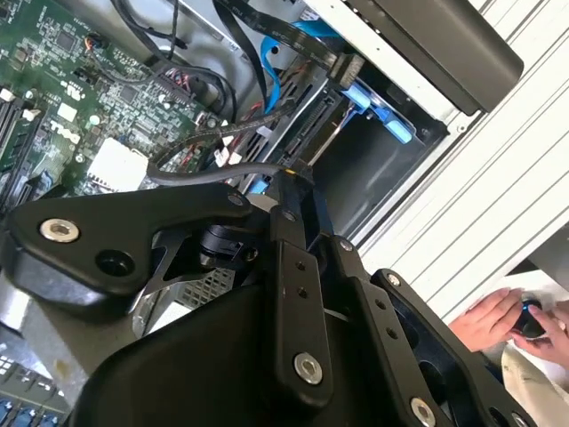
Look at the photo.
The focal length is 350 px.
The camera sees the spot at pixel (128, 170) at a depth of 0.33 metres.
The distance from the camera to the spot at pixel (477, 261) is 0.42 metres.
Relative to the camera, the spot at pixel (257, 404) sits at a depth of 0.06 metres.
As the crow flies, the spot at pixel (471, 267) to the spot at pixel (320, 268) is 0.38 metres.
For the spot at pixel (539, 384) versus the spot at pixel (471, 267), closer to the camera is the spot at pixel (471, 267).
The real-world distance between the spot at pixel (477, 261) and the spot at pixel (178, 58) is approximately 0.40 metres.
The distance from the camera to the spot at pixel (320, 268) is 0.12 metres.
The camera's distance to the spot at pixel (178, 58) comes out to 0.30 metres.
